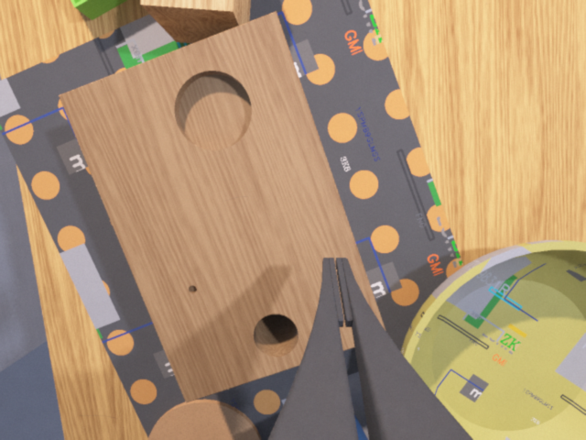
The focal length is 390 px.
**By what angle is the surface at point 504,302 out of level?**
about 0°

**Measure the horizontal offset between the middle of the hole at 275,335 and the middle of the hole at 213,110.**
about 128mm

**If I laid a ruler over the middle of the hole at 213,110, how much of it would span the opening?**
about 41mm

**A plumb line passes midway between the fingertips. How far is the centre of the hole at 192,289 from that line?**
about 80mm

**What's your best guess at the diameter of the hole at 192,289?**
about 5mm

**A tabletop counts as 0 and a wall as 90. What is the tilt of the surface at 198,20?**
about 90°

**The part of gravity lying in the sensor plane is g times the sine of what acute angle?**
about 7°

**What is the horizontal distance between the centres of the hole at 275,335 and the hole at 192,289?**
about 54mm

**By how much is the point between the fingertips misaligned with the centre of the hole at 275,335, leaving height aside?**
about 60mm

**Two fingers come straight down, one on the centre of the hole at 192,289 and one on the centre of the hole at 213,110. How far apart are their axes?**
about 98mm

